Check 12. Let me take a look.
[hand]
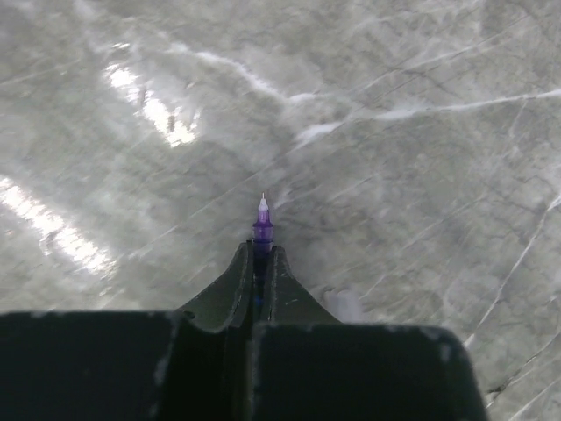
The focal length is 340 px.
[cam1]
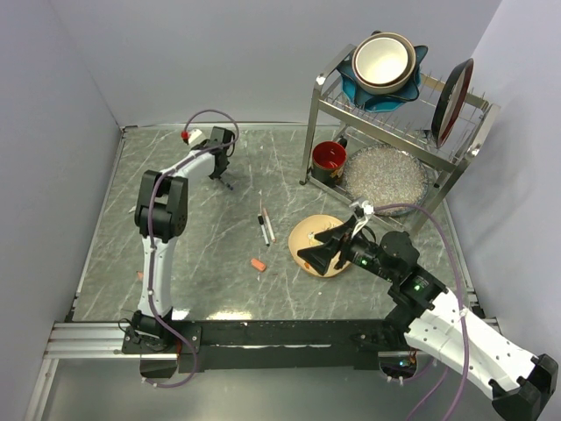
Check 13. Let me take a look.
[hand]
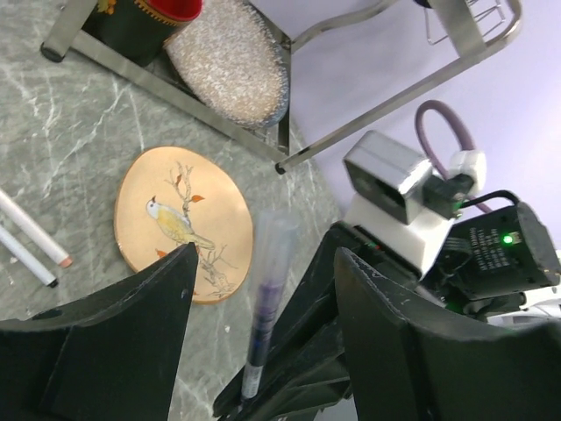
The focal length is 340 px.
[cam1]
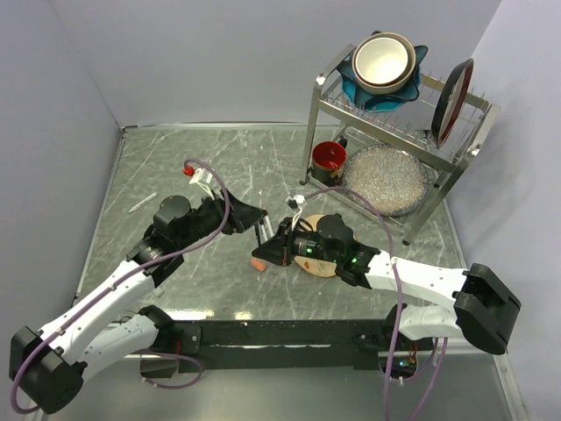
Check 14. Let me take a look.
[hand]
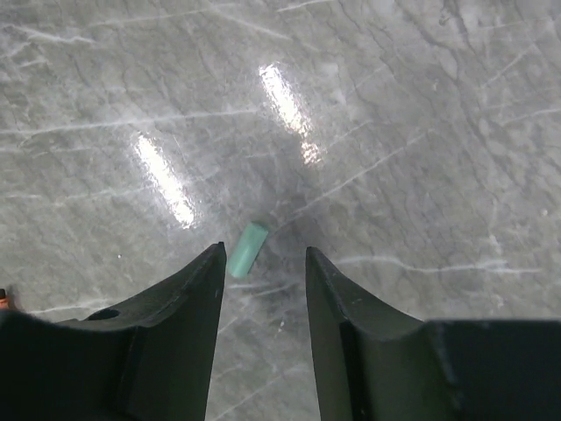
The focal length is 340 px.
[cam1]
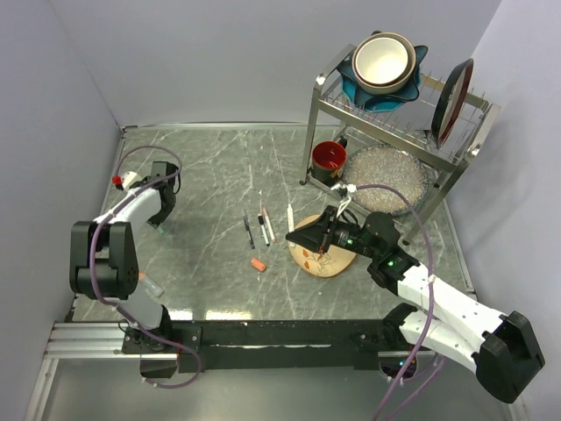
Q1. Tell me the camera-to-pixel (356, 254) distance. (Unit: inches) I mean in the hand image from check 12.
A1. Approximately 6.5 inches.

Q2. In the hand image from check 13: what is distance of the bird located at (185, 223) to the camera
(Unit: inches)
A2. Approximately 17.2 inches.

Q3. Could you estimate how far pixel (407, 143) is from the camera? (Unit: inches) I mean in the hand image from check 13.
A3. Approximately 28.1 inches.

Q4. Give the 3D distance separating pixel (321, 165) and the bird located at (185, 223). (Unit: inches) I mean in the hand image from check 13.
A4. Approximately 18.1 inches.

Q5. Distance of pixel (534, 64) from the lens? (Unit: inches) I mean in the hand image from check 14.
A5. Approximately 7.2 inches.

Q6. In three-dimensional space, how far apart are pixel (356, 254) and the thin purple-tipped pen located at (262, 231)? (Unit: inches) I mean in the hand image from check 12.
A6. Approximately 1.9 inches.

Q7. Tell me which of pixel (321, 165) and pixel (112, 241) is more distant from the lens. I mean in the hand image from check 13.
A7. Pixel (321, 165).

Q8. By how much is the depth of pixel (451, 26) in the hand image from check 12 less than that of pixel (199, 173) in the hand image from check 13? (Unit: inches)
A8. 12.4 inches.

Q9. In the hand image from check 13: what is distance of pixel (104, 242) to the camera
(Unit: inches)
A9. Approximately 14.2 inches.

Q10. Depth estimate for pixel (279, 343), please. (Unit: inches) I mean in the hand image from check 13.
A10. Approximately 7.5 inches.

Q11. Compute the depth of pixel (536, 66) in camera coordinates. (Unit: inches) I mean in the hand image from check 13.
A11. Approximately 22.5 inches.

